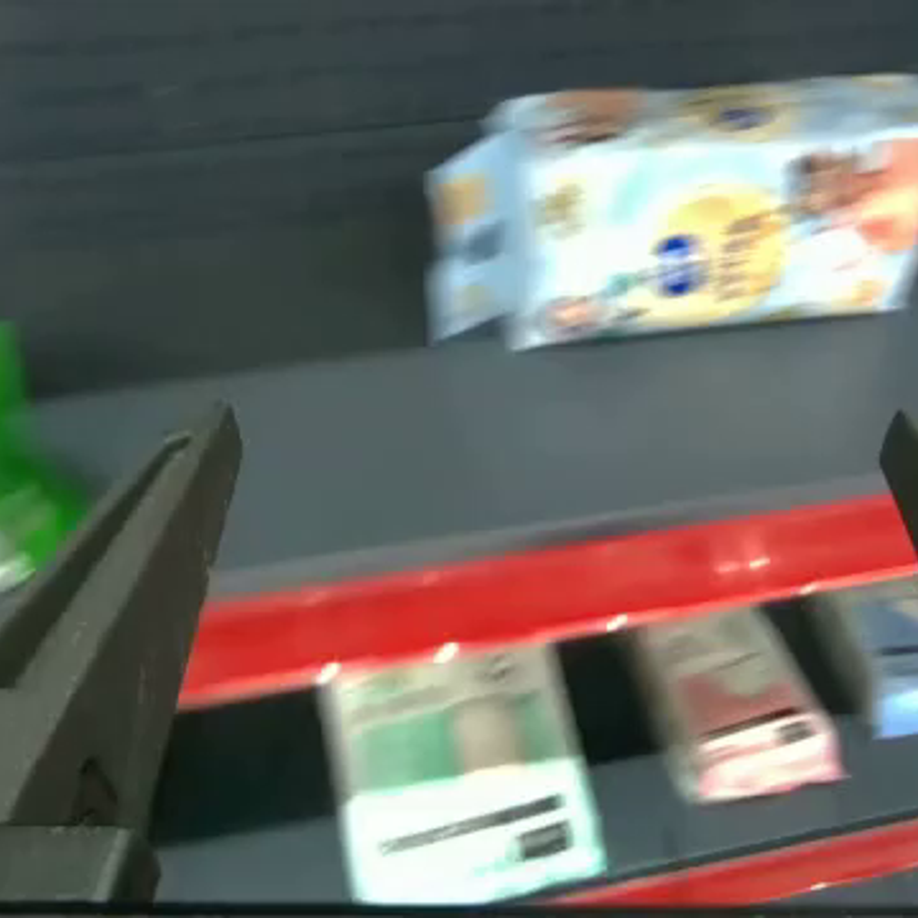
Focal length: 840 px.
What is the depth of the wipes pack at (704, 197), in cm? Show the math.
Real span ≈ 11.2 cm
Edges: (693, 90), (718, 326)
Span in the image = √((718 − 693)² + (326 − 90)²) = 237 px
Distance from the camera = focal length × real span ÷ span in the image = 840 × 11.2 ÷ 237 = 39.7 cm
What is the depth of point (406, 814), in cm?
61.8
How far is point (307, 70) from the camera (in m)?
0.518
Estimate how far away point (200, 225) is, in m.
0.564
